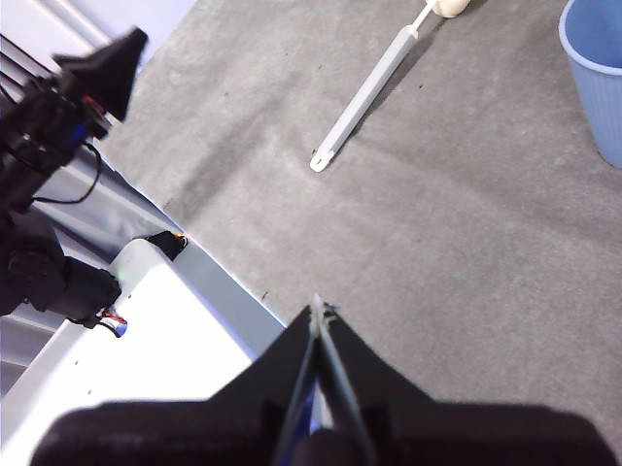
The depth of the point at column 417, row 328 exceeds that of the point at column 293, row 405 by 232 mm.
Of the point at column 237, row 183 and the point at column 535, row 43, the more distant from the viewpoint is the point at column 237, row 183.
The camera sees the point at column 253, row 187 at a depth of 478 mm.
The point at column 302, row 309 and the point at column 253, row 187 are 164 mm apart.
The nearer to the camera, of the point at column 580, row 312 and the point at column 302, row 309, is the point at column 580, row 312.
